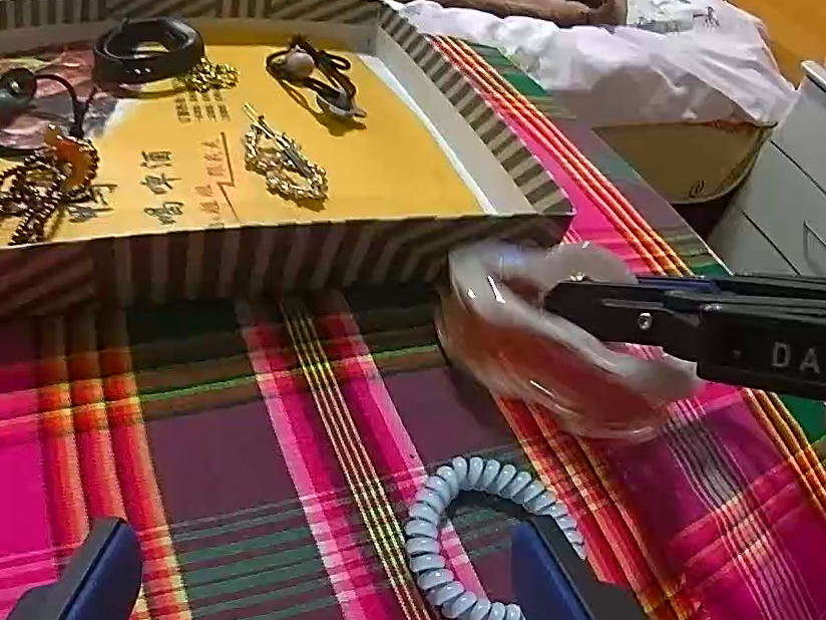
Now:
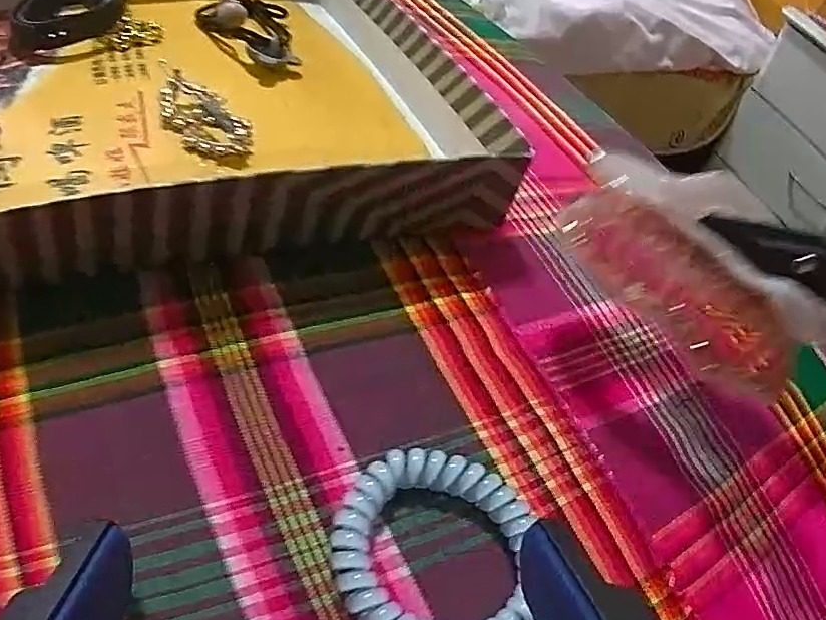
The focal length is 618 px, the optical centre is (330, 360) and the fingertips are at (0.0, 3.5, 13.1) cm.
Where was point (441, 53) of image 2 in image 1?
[493, 114]
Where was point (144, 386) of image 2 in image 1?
[243, 396]
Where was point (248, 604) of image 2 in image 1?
[336, 581]
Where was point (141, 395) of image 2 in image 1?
[240, 403]
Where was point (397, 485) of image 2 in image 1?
[460, 487]
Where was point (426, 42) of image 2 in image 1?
[480, 103]
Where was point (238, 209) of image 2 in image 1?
[327, 251]
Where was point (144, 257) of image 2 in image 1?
[243, 286]
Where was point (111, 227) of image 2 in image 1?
[218, 260]
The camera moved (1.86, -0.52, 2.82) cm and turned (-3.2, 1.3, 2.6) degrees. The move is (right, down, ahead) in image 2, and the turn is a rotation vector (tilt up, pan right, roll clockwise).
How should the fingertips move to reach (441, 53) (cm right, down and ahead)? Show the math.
Match in image 1: (493, 114)
Lens distortion: too large to triangulate
Depth by eye ~ 23.2 cm
Right of the camera ~ 4.7 cm
Down from the camera ~ -12.8 cm
Offset = (right, down, depth) - fingertips = (4.7, -12.8, 23.2) - (0.0, 3.5, 13.1) = (4.7, -16.3, 10.1) cm
Between the fingers? no
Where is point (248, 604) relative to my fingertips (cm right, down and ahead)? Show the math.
Match in image 1: (336, 581)
Lens distortion: too large to triangulate
Depth by eye ~ 12.7 cm
Right of the camera ~ -1.8 cm
Down from the camera ~ 5.3 cm
Offset = (right, down, depth) - fingertips = (-1.8, 5.3, 12.7) - (0.0, 3.5, 13.1) = (-1.8, 1.8, -0.4) cm
Between the fingers? maybe
